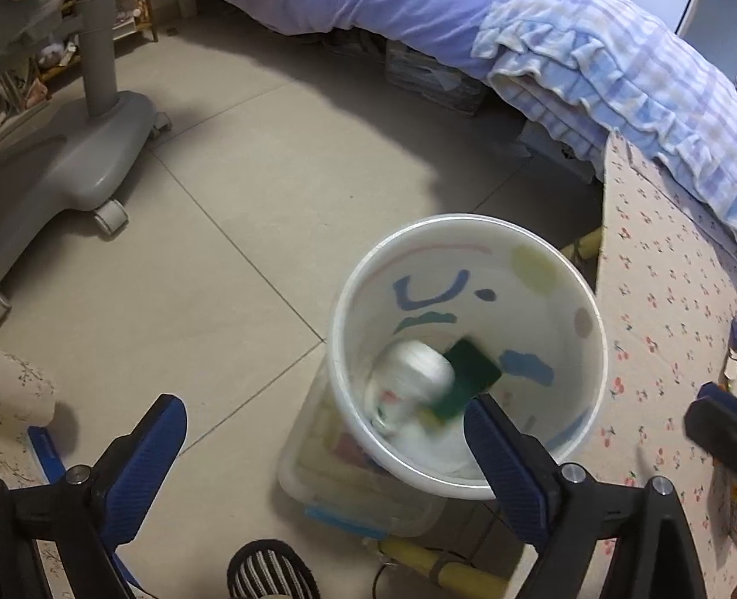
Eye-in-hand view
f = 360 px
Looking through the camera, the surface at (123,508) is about 5.9 cm away.
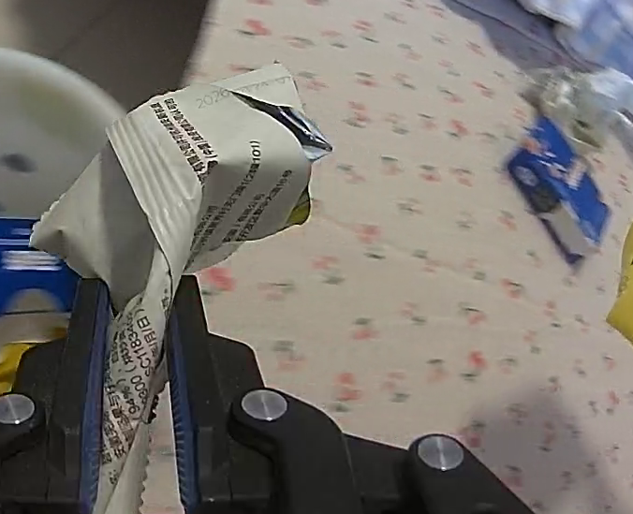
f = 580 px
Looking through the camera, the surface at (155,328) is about 10.7 cm away.
